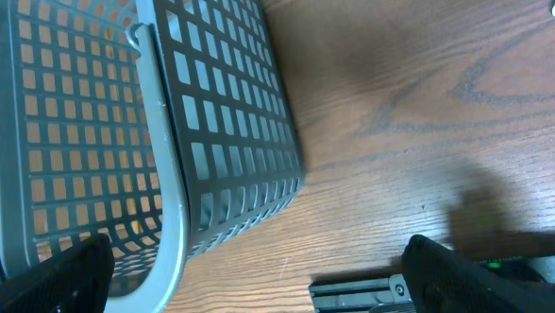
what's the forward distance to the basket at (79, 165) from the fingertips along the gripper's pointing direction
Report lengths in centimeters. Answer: 21.9
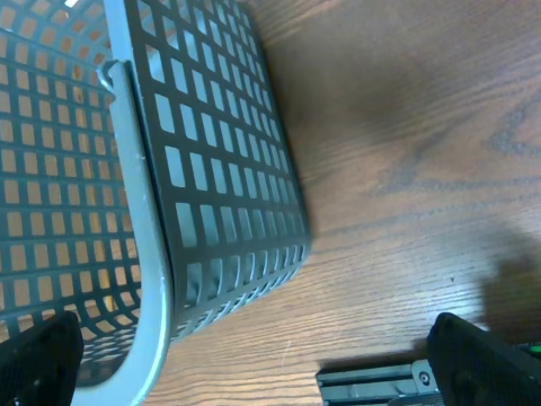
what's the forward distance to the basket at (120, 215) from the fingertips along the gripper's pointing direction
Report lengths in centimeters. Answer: 30.6
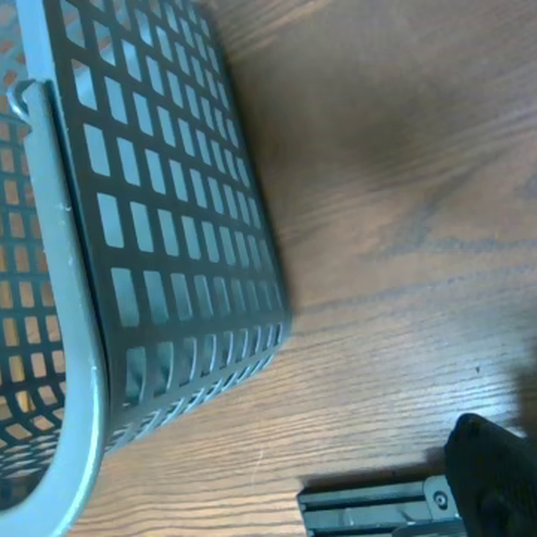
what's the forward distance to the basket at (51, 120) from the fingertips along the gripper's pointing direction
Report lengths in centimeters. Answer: 12.2
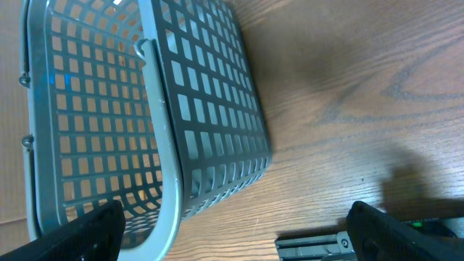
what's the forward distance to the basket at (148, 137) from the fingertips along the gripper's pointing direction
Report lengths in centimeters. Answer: 35.6
